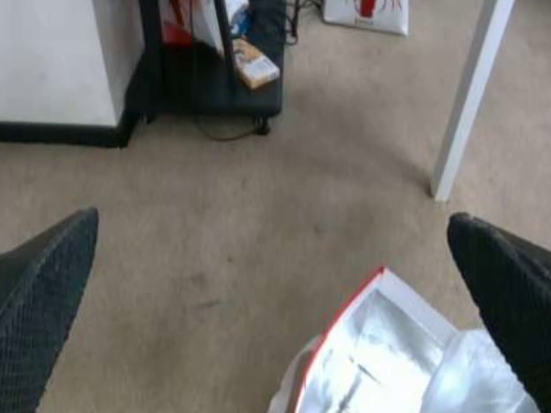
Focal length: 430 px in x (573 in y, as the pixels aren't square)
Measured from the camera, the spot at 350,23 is 153 centimeters away.
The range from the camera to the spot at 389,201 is 103 centimeters.
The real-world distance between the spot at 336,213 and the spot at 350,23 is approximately 74 centimeters.
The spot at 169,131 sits 115 centimeters from the camera.
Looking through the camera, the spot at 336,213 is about 100 centimeters away.
